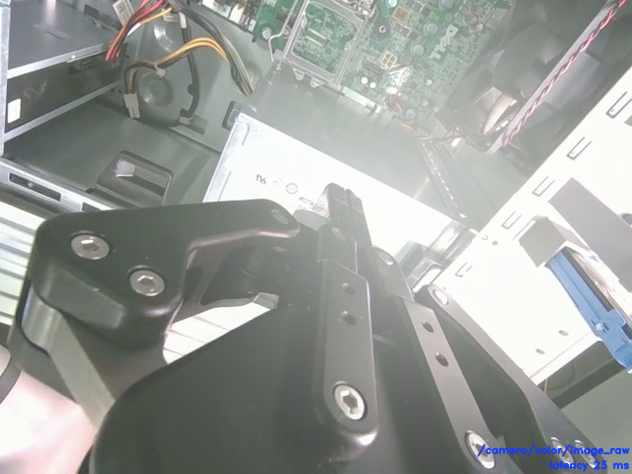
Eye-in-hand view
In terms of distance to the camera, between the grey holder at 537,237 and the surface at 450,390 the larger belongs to the grey holder at 537,237.
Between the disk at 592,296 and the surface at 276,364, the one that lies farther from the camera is the disk at 592,296.
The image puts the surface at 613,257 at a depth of 28.6 cm.
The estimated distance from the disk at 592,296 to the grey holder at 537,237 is 8.5 cm.
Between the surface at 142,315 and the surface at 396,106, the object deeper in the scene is the surface at 396,106.
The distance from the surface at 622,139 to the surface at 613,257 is 12.6 cm.
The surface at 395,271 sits 12.2 cm from the camera.
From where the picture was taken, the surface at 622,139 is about 34.2 cm away.
